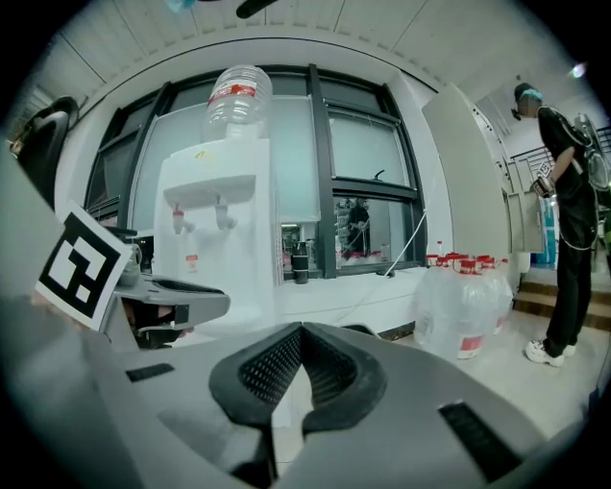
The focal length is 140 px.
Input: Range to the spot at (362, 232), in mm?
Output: I'd say 1231 mm.
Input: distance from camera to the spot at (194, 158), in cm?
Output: It's about 25.5 cm away.
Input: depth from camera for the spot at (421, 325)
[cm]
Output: About 61.8 cm from the camera.
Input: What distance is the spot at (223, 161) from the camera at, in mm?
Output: Estimated at 261 mm.
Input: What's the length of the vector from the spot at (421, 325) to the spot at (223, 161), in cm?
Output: It's about 110.0 cm.
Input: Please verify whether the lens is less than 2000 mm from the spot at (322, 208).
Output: Yes.
